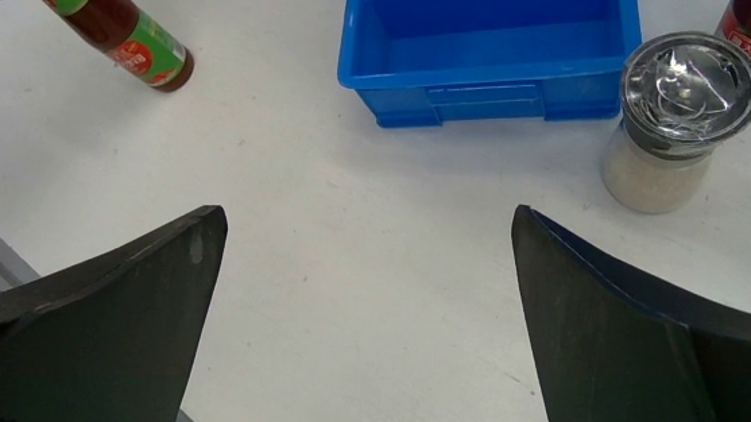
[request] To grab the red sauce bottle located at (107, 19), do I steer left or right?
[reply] Left
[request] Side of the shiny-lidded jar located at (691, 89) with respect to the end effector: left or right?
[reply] Right
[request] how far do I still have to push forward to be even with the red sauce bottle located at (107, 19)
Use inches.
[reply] Approx. 11.1 in
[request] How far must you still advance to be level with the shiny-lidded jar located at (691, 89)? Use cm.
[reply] Approx. 10.5 cm
